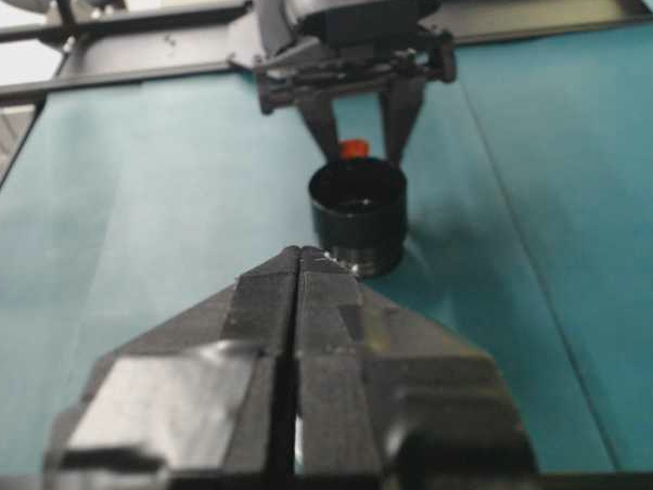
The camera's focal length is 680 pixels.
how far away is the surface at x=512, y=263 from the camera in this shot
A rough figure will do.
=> Roughly 0.51 m.
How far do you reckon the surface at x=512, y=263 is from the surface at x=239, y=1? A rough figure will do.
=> Roughly 0.61 m.
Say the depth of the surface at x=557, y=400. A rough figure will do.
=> Roughly 0.41 m.
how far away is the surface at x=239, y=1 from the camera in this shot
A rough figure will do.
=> Roughly 0.94 m.
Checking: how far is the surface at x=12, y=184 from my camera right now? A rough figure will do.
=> Roughly 0.66 m.
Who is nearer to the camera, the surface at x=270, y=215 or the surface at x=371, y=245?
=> The surface at x=371, y=245.
